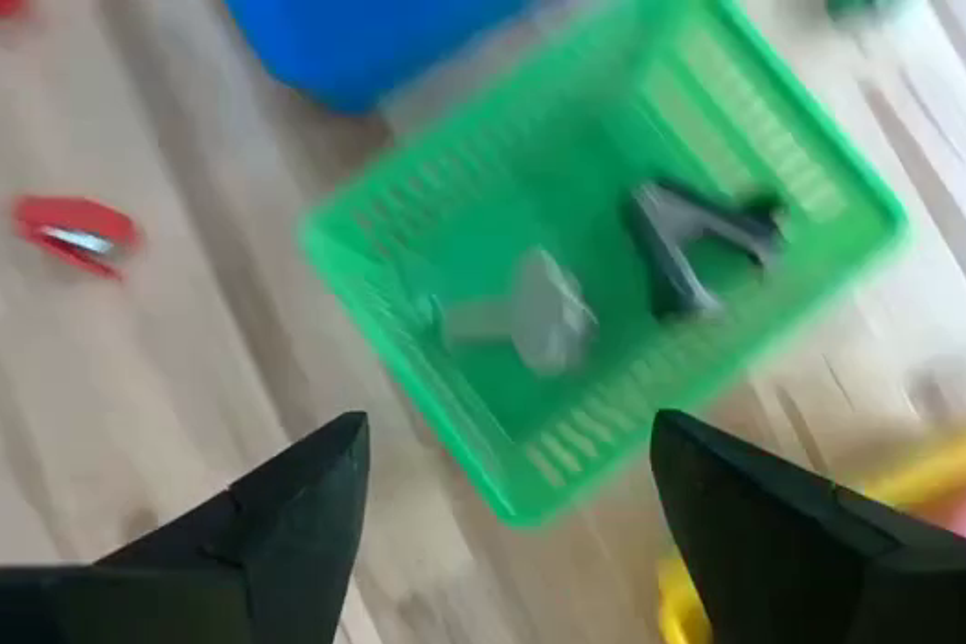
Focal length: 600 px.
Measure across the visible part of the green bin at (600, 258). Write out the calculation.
Real size ≈ 15.1 cm
Edges: (401, 387), (798, 82)
Size in the image = √((798 - 401)² + (387 - 82)²) = 501 px
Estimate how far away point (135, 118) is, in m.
0.239
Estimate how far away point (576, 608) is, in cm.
22.2
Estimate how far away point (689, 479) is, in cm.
9.1
